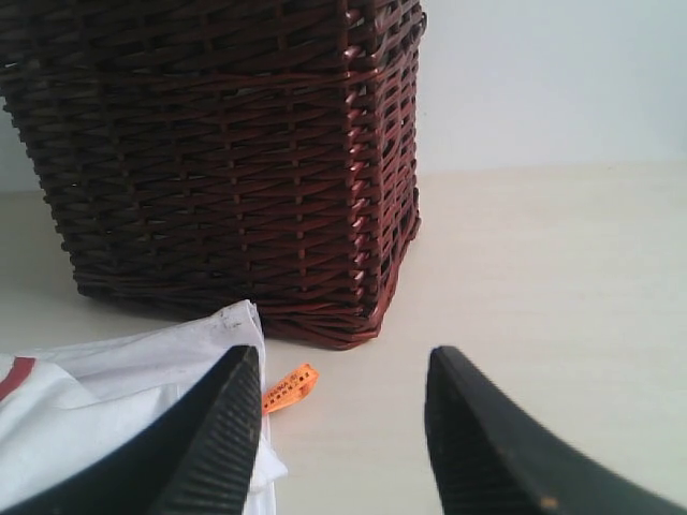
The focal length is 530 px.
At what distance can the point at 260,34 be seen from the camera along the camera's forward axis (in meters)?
0.305

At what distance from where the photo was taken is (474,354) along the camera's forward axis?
1.300ft

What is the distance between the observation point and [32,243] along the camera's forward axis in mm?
584

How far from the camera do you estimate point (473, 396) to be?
0.092 metres

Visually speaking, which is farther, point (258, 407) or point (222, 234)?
point (222, 234)

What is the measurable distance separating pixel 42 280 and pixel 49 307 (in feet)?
0.173

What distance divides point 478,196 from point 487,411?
0.556m

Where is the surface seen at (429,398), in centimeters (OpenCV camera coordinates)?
(1.9, 3.5, 11.4)

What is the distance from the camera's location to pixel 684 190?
608 millimetres

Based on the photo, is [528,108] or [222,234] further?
[528,108]

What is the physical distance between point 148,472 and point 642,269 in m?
0.505

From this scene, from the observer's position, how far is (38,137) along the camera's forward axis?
398mm

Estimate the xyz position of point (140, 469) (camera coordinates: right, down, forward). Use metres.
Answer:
(-0.027, 0.031, 0.070)

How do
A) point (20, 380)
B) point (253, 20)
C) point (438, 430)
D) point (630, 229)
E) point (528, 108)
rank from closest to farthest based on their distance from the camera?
point (438, 430)
point (253, 20)
point (20, 380)
point (630, 229)
point (528, 108)

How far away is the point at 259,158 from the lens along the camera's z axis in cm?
34.8

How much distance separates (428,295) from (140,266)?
0.804ft

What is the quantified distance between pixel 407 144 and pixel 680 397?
0.261m

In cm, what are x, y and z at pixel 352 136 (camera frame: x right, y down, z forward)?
(0.7, -6.2, 32.8)

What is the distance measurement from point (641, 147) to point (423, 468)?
539 mm

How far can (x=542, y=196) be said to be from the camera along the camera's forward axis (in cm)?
61.3

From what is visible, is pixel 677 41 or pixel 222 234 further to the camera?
pixel 677 41

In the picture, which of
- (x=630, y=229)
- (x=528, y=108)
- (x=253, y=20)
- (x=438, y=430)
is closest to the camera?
(x=438, y=430)

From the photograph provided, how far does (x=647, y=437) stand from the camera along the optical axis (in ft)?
1.077
